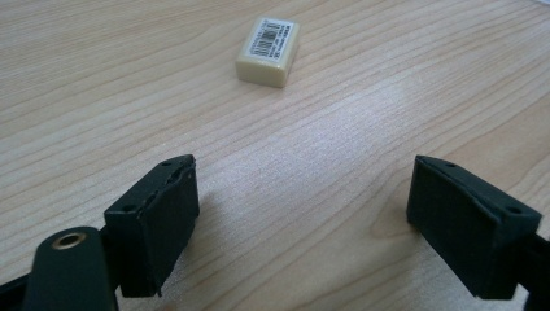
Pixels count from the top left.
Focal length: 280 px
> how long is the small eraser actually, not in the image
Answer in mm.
about 33 mm
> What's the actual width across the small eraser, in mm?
about 23 mm
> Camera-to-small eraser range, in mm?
about 126 mm
